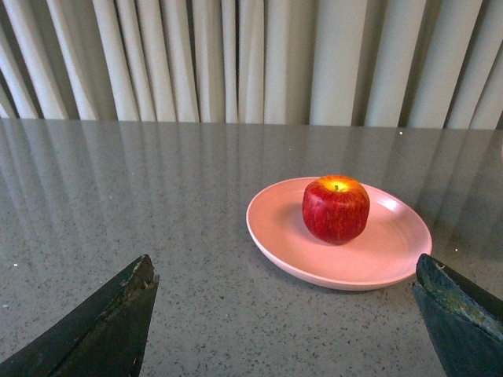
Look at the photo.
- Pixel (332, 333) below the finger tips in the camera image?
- Yes.
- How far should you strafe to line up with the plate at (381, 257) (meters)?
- About 0.129 meters to the right, I think.
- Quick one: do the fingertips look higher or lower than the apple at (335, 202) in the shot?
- The fingertips are lower in the shot.
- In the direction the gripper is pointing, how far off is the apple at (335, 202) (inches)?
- Around 7.4 inches to go.
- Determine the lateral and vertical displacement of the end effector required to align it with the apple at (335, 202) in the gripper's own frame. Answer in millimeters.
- Go 75 millimeters to the right and 94 millimeters down.
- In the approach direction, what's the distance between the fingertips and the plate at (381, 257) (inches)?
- The plate at (381, 257): 6.8 inches.
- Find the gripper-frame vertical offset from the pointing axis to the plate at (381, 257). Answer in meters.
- Go 0.154 meters down.
